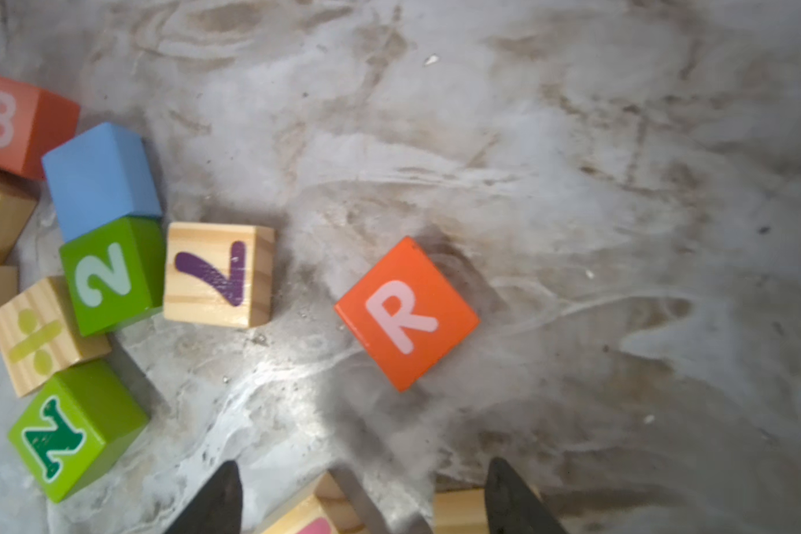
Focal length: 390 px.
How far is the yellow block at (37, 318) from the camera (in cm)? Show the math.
Physical size ≈ 2.9 cm
Edge pixels: (24, 291), (63, 368)
Apparent size = √((63 − 24)² + (368 − 291)²) = 86 px
Depth = focal length × physical size ÷ apparent size = 390 × 2.9 ÷ 86 = 13.2 cm
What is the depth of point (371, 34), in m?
0.125
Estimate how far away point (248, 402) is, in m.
0.132
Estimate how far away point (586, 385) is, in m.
0.111
